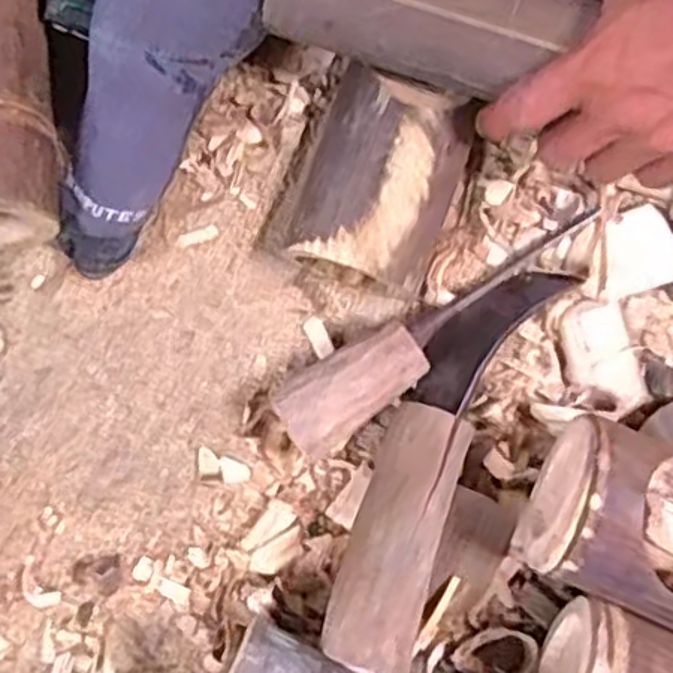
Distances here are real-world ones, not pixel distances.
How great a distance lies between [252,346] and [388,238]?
0.335 feet

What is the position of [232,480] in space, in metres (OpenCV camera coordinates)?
(-0.057, 0.078, 0.480)

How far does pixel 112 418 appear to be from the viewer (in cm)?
48.3

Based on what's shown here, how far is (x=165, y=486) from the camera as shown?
0.479 meters

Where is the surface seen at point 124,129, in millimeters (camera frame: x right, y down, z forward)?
(-107, -104, 426)

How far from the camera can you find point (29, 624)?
0.469 meters

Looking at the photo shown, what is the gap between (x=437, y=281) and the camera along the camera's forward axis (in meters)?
0.479

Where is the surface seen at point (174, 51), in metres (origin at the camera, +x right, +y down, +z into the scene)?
(-0.080, -0.141, 0.415)

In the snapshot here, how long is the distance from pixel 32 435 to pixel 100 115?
0.182 m

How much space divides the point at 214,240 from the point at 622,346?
0.767 feet

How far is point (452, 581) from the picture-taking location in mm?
461

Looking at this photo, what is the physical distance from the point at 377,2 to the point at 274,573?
29.6cm

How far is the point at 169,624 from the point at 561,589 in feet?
0.674

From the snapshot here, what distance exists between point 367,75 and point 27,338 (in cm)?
24.0

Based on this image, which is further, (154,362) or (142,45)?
(154,362)

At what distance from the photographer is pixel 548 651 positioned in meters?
0.448

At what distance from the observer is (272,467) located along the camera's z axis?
480mm

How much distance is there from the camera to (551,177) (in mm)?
481

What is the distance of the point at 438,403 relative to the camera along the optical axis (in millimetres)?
459

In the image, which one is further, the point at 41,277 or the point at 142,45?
the point at 41,277
